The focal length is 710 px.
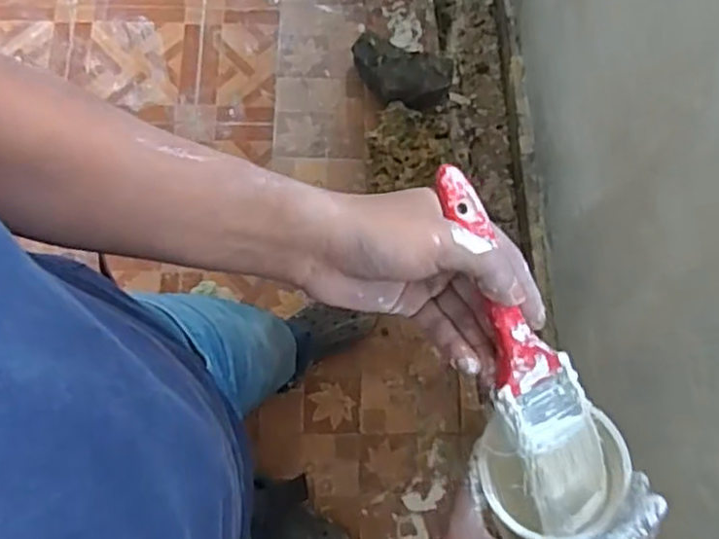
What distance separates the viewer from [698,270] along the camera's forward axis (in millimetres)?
896

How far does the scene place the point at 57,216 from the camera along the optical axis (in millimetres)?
370

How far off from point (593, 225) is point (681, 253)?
1.043 feet

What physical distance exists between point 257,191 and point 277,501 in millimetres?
1072

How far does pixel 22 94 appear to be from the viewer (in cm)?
35.1

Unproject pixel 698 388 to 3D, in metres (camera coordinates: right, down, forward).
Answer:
(0.428, 0.151, 0.893)

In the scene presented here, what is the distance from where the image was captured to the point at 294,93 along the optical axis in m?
1.664

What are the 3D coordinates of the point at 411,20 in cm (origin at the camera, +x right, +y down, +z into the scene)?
(12.4, -59.5, 170.5)

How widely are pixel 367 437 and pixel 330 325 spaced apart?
243mm

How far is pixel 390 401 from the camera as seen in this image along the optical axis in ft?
4.756

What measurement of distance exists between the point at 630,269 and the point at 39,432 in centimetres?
100.3

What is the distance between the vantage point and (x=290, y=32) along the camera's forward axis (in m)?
1.669

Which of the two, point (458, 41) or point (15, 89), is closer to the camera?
point (15, 89)

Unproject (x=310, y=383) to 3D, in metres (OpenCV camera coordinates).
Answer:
(-0.101, 0.238, 1.489)

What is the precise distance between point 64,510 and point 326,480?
1.210 m

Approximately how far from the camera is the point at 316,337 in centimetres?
139.9

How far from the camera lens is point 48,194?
0.365 m

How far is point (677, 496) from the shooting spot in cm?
89.7

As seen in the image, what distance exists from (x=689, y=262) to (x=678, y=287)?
0.136 ft

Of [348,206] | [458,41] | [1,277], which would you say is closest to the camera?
[1,277]

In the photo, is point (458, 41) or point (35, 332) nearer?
point (35, 332)

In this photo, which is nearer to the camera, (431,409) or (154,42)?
(431,409)

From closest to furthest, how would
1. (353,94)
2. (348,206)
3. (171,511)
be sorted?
(171,511) → (348,206) → (353,94)
